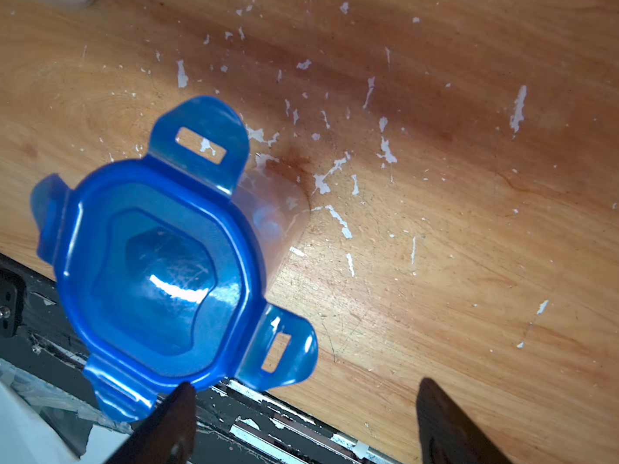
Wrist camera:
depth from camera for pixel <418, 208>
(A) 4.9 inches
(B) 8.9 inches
(B) 8.9 inches
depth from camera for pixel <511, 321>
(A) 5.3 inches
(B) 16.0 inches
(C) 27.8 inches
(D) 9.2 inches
(D) 9.2 inches
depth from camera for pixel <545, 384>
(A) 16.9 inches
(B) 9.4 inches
(B) 9.4 inches
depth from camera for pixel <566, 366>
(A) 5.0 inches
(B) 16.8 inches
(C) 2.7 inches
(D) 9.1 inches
(D) 9.1 inches
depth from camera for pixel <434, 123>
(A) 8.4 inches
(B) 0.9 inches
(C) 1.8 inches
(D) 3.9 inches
(A) 8.4 inches
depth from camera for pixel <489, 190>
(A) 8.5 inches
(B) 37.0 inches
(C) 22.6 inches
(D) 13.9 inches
(A) 8.5 inches
